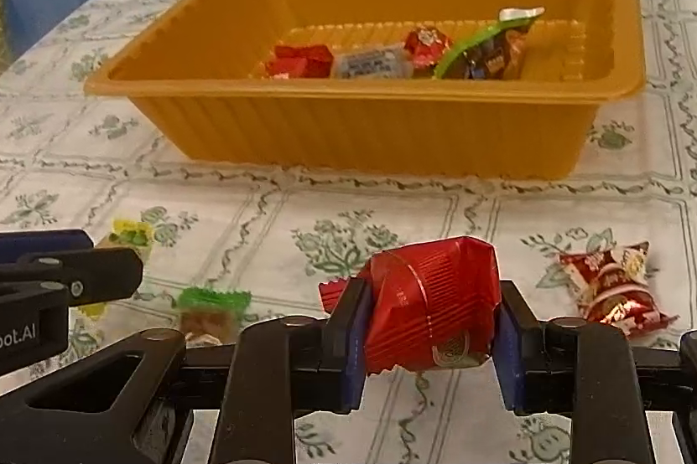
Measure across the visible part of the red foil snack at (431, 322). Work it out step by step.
True size ≈ 2.7 cm
Edge pixels: (424, 242), (436, 367)
Size in the image = √((436 - 424)² + (367 - 242)²) = 126 px
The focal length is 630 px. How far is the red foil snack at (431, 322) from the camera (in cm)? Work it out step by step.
Distance = focal length × true size / size in the image = 630 × 2.7 / 126 = 13.5 cm
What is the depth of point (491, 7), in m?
0.414
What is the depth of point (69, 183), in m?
0.336
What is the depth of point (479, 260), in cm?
13.1
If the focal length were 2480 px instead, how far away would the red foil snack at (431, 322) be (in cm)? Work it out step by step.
Distance = focal length × true size / size in the image = 2480 × 2.7 / 126 = 53.1 cm
